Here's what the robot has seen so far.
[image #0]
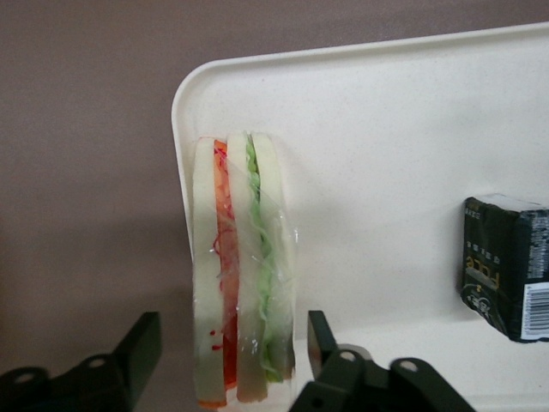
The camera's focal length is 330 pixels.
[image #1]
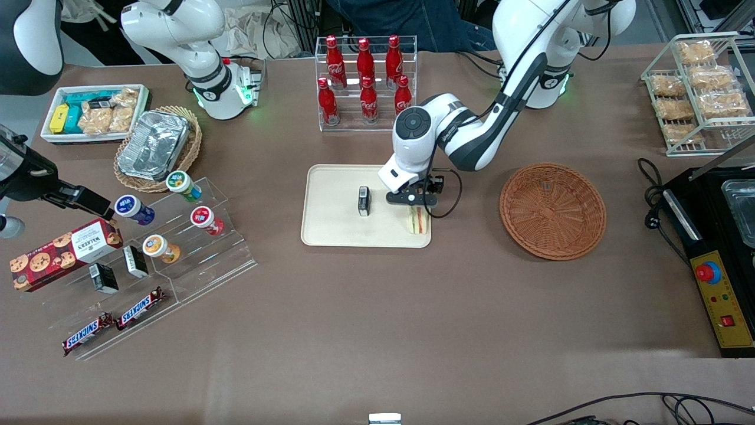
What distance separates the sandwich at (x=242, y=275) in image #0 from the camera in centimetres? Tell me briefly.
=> 15.8 centimetres from the camera.
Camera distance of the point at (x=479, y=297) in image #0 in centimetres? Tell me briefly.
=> Depth: 20.6 centimetres.
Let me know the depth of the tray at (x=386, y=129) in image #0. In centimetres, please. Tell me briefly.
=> It's about 21.1 centimetres away.
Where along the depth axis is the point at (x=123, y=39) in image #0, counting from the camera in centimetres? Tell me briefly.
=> Looks like 21.2 centimetres.
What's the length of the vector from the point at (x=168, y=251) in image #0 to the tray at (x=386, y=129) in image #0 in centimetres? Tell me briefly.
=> Around 17.0 centimetres.
